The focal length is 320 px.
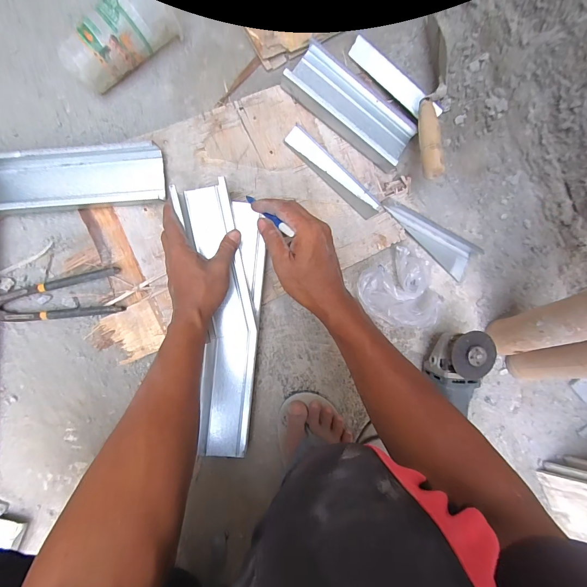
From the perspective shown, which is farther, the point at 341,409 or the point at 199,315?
the point at 341,409

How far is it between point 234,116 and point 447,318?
1.583ft

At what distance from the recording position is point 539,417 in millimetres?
574

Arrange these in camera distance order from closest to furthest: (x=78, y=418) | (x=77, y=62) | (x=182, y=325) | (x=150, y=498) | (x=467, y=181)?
(x=150, y=498)
(x=182, y=325)
(x=77, y=62)
(x=78, y=418)
(x=467, y=181)

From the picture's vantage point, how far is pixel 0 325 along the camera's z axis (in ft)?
1.53

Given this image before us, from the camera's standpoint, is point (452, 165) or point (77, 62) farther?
point (452, 165)

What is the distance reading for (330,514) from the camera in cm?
14.3

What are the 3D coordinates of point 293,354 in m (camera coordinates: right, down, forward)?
(0.000, 0.101, 0.519)

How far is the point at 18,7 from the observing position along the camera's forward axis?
18.16 inches

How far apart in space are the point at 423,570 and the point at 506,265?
563mm

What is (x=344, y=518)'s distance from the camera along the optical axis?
13.9cm

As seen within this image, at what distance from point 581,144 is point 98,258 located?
0.74 metres

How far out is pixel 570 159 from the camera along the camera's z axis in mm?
486

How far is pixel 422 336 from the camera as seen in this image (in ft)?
1.77

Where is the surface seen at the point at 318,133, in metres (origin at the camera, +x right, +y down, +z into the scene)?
(0.039, -0.256, 0.503)

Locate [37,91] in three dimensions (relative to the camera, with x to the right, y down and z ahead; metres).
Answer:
(-0.378, -0.298, 0.465)

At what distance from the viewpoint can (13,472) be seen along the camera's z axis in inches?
18.58

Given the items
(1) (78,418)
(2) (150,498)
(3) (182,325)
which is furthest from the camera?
(1) (78,418)

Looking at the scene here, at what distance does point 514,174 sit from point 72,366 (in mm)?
795

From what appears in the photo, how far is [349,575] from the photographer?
0.12 metres

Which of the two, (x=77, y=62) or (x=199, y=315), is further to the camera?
(x=77, y=62)

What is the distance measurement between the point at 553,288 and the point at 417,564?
619mm

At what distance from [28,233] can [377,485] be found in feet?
1.87
